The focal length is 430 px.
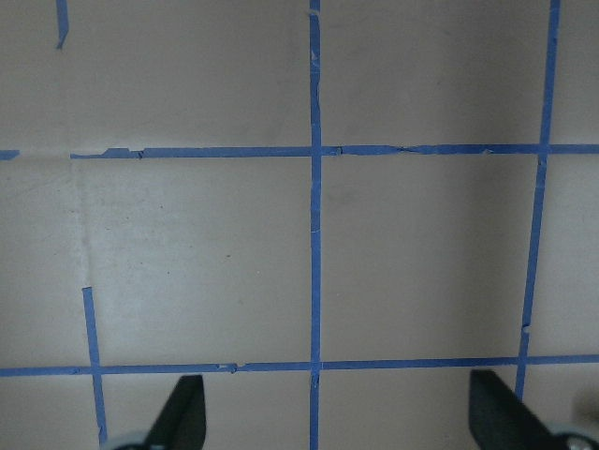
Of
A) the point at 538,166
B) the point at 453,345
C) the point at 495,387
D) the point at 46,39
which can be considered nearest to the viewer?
the point at 495,387

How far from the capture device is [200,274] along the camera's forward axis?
0.469 meters

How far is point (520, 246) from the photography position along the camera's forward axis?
0.475m

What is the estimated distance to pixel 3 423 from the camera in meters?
0.494

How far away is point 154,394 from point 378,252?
30.1cm

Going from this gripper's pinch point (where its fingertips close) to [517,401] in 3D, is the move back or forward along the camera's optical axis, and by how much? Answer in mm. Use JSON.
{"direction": "back", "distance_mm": 38}

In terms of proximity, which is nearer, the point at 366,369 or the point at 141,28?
the point at 141,28

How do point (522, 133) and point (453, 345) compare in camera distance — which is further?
point (453, 345)

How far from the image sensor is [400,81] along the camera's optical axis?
1.435ft

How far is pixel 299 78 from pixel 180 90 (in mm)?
120

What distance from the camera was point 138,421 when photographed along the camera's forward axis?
1.640 ft

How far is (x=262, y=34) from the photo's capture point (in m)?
0.425

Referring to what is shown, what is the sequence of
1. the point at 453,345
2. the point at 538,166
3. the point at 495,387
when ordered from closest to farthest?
the point at 495,387 → the point at 538,166 → the point at 453,345

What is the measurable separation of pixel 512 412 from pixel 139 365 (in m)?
0.456

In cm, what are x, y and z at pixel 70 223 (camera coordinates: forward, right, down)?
(45.4, -24.6, 0.2)

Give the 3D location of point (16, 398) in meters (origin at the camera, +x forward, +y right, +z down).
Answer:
(0.489, -0.329, 0.201)

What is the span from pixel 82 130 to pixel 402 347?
41.4 cm

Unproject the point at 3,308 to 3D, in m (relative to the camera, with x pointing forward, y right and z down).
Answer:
(0.468, -0.329, 0.095)

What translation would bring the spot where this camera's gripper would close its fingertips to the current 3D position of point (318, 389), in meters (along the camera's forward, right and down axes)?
(0.340, 0.005, 0.133)

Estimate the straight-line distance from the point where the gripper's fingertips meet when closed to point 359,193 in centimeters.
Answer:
31.5

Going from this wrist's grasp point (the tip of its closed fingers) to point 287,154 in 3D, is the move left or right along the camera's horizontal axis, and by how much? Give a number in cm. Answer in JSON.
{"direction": "left", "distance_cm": 2.9}

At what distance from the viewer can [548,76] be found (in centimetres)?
44.1

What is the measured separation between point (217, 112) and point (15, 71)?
201mm

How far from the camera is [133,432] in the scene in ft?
1.647

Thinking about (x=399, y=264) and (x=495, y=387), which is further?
(x=399, y=264)

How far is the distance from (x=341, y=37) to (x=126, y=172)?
0.257 meters

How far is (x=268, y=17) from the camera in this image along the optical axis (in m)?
0.422
